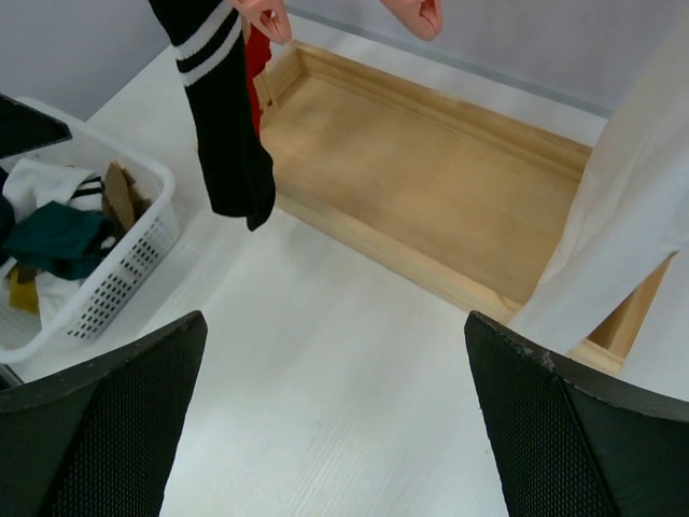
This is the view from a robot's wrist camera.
Input: find the forward offset of the white basket at <82, 320> from the fingertips along the gripper's pointing direction
Reply in plain English.
Output: Along where the gripper points, the separation between its tips and the white basket at <82, 320> is 0.172 m.
Input: Does the end effector need a leftward or rightward shift to align with the ribbed black sock at <201, 27>? Reply in plain English.
Output: To grasp the ribbed black sock at <201, 27>, the jaws have to slide left.
Input: Estimate the distance between the camera and the white cloth at <628, 221>. Reply in plain English.
Output: Measured from the camera, the white cloth at <628, 221> is 0.206 m away.
Input: Along the gripper's forward direction, how far do the fingertips have left to the ribbed black sock at <201, 27>? Reply in plain English.
Output: The forward distance from the fingertips along the approach axis to the ribbed black sock at <201, 27> is 0.174 m.
Input: what's the side-to-side gap from the fingers to the white basket at <82, 320>
Reply in plain English.
Output: I need to move sideways to line up with the white basket at <82, 320>, and the move is 0.290 m to the left.
